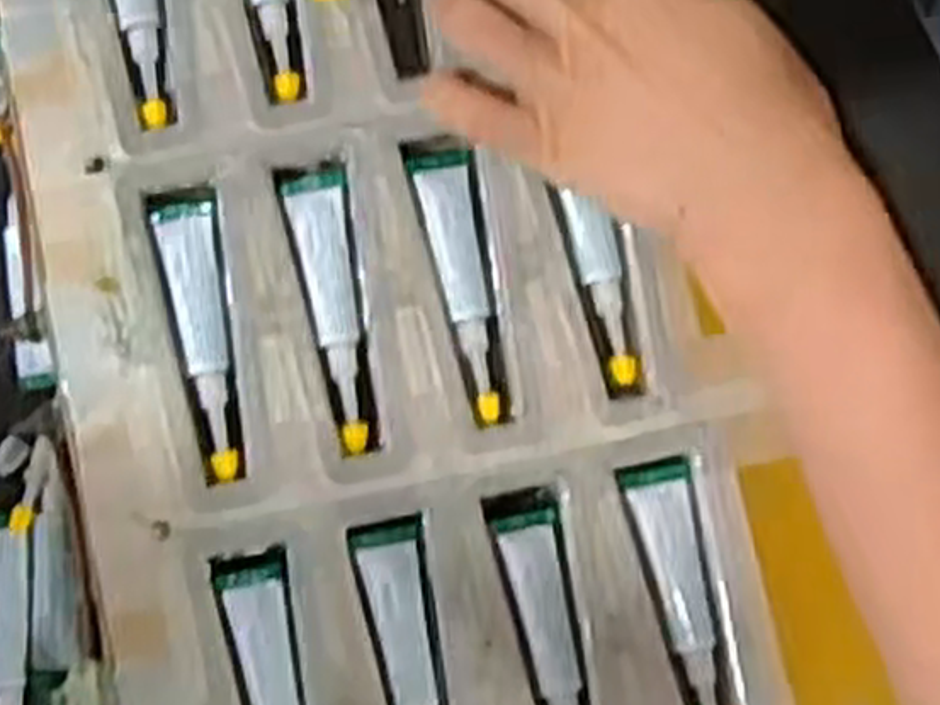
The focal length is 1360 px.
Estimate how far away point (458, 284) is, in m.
0.420
